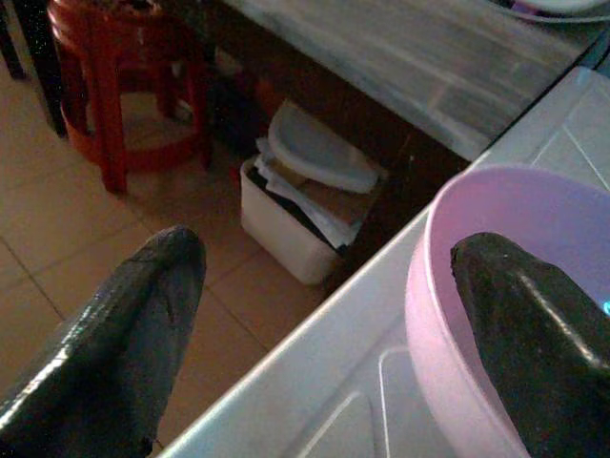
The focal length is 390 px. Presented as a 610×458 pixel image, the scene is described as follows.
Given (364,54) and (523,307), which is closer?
(523,307)

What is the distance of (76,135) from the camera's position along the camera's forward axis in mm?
1002

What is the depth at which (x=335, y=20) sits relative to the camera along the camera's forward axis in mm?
380

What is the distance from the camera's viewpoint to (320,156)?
86.9 cm

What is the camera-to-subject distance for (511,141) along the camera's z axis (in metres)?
0.309

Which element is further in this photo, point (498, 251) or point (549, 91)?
point (549, 91)

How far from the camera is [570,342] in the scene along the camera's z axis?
61 mm

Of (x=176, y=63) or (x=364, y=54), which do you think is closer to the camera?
(x=364, y=54)

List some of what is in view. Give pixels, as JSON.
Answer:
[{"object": "bowl", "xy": [443, 296]}]

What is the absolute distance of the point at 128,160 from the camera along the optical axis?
0.968 m

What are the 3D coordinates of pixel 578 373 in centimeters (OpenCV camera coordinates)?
(4.2, 2.3, 5.9)

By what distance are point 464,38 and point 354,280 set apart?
1.247 ft

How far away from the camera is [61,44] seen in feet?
2.703

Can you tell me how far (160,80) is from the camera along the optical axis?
1147 mm

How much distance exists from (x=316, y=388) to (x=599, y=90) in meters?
0.487

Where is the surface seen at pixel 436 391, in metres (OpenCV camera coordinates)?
(0.039, 0.049, 0.113)

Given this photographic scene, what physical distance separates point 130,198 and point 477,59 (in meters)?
0.889
